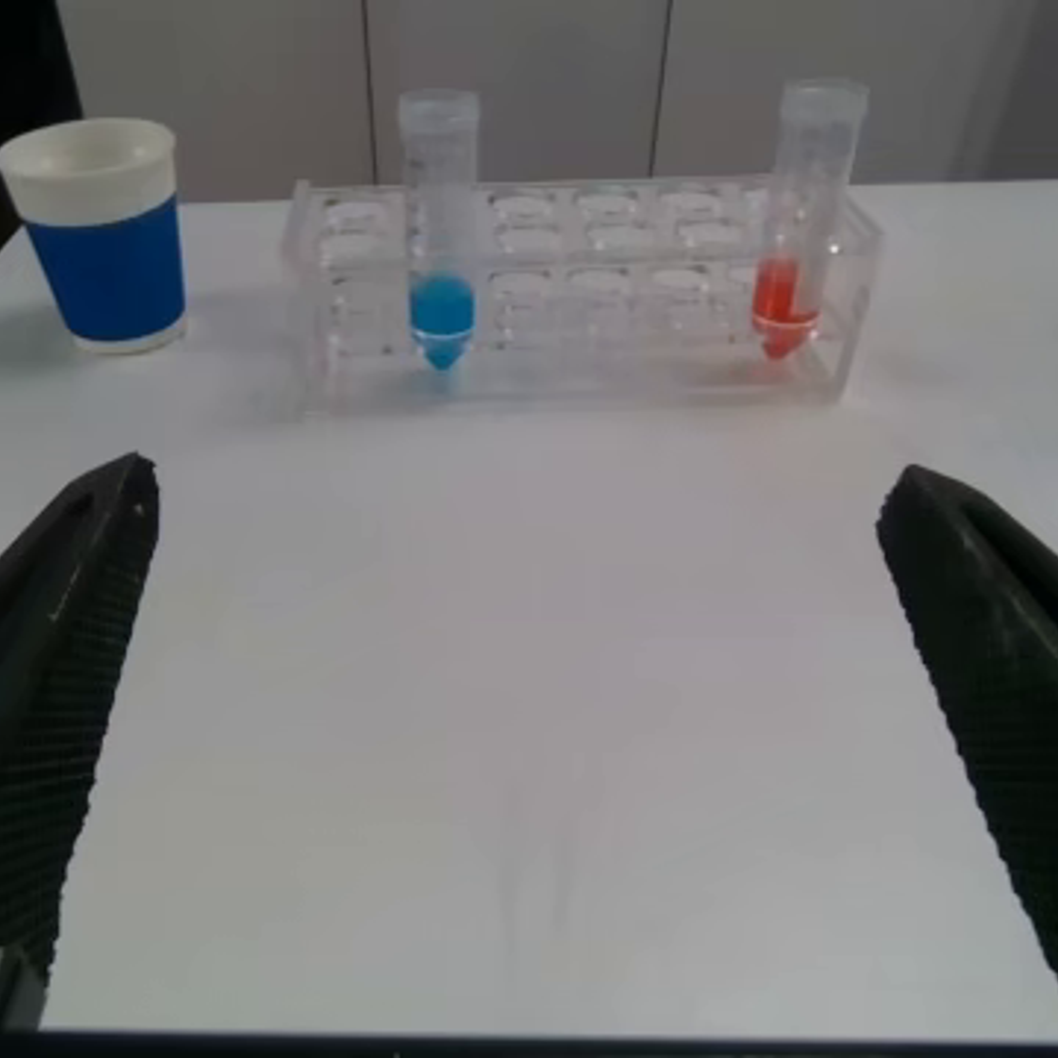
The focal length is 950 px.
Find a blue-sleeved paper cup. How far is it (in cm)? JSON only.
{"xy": [89, 180], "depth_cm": 39.8}
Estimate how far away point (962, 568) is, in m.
0.098
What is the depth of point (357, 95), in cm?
130.5
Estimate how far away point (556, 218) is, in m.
0.407
